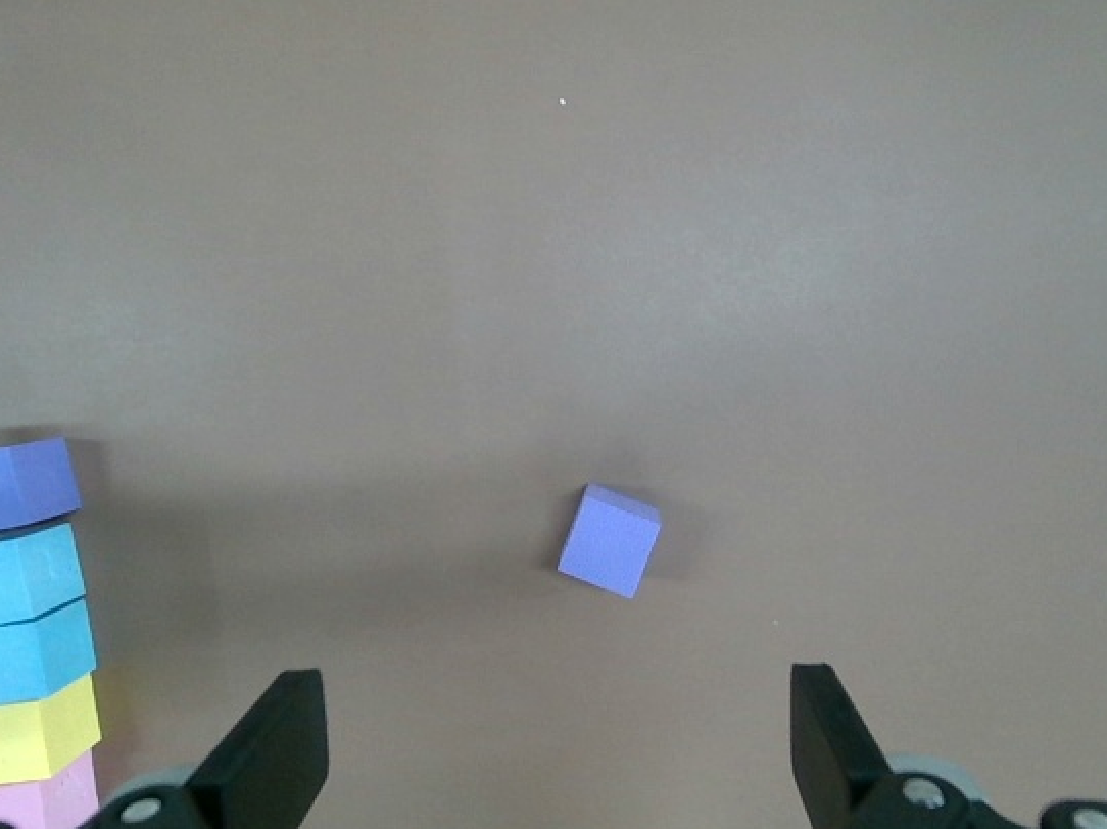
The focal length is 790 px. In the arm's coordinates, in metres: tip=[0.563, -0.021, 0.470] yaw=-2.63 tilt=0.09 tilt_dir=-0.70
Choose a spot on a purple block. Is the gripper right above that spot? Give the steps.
Purple block: pixel (613, 533)
Where the gripper would land: (611, 446)
Offset right in the picture ≈ 0.003 m
Offset up in the picture ≈ -0.059 m
Picture right, in the arm's axes = (cos(yaw), sin(yaw)) = (cos(-2.63), sin(-2.63)) = (-0.872, -0.490)
Picture up, in the arm's axes = (-sin(yaw), cos(yaw)) = (0.490, -0.872)
Move = offset right × picture right + offset up × picture up = 0.003 × (-0.872, -0.490) + (-0.059) × (0.490, -0.872) = (-0.032, 0.050) m
New position = tip + move = (0.563, -0.021) + (-0.032, 0.050) = (0.531, 0.029) m
Length of the move = √((-0.032)² + 0.050²) = 0.059 m
Lined up (within 0.02 m)? 0.059 ≥ 0.02, so no
